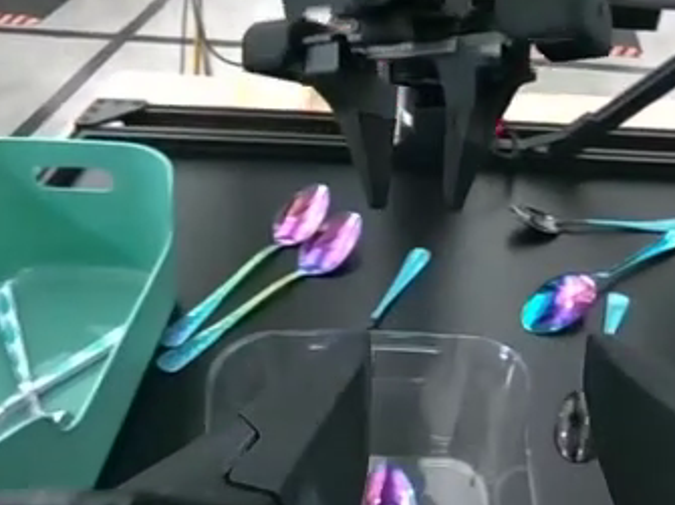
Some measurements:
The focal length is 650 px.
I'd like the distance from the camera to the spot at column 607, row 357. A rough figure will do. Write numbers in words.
Nine centimetres.
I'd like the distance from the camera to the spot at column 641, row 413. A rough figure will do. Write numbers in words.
Eight centimetres.
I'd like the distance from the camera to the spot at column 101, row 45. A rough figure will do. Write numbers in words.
Three hundred centimetres.
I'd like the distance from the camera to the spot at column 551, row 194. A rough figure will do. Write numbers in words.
Sixty-three centimetres.
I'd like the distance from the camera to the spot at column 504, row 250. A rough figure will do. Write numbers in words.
Fifty-seven centimetres.
